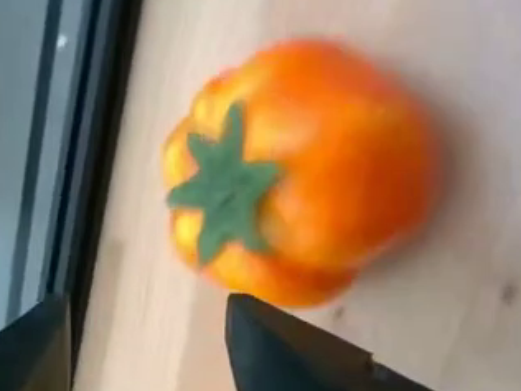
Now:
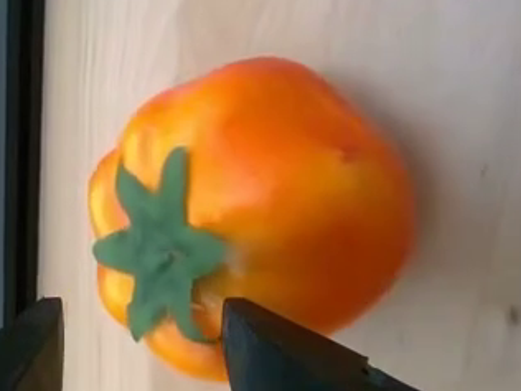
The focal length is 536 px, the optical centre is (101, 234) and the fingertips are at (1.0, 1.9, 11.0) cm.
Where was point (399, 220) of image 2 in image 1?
[423, 173]
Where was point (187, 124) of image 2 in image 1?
[248, 83]
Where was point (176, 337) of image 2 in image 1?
[236, 257]
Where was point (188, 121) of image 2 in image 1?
[249, 80]
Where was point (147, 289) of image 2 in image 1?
[213, 220]
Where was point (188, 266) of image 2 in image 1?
[248, 191]
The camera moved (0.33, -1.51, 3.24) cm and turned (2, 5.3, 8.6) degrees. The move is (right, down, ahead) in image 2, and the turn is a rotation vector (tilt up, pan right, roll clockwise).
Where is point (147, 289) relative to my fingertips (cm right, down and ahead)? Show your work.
Same point in image 1: (213, 220)
Lens distortion: small
With the camera's turn undone = (213, 220) rotated by (-2, -5.3, -8.6) degrees = (160, 226)
Parallax in y = 226 - 289 = -63 px
Pixels from centre = 226 - 234 = -8 px
Depth = (focal length * move down - pixels from centre * move ahead) / parallax = (536 * (-1.51) - (-8) * 3.24) / (-63) = (-809.36 - (-25.92)) / (-63) = -783.44 / (-63) = 12.4 cm
Right of the camera = (x - centre x) * depth / focal length = (147 - 101) * 12.4 / 536 = 1.1 cm
Down from the camera = (y - centre y) * depth / focal length = (289 - 234) * 12.4 / 536 = 1.3 cm
From the fingertips = (right, down, depth) - fingertips = (1.1, 1.3, 12.4) - (1.0, 1.9, 11.0) = (0.1, -0.6, 1.4) cm
Would the fingertips close on that exact spot? no
